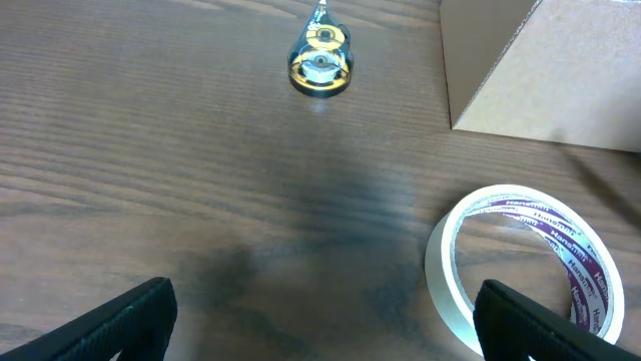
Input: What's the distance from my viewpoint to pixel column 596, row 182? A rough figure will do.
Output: Approximately 0.21 m
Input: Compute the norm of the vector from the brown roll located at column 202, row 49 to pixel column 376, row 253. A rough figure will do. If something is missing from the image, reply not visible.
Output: not visible
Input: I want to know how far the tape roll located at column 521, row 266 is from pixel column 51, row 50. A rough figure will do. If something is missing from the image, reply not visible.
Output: Approximately 0.35 m
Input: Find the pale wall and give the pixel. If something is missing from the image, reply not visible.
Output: not visible
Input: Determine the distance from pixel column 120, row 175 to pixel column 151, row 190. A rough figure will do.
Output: Approximately 0.02 m
